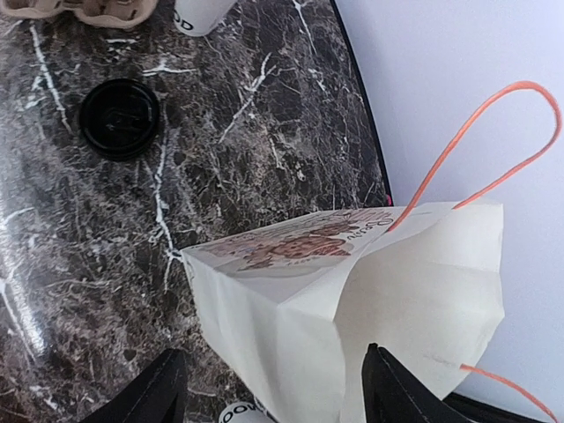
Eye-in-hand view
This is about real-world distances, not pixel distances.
How long would a straight line from point (395,83) to point (234,389) be?
Answer:
55.0 cm
Need to know the nearer one: point (395,83) or point (501,54).
Answer:
point (501,54)
For this image, determine the depth of point (185,249).
Answer:
34.3 cm
Quick one: depth of point (342,142)?
Answer:
46.8 cm
point (234,389) further than 58 cm from cam
Answer:
no
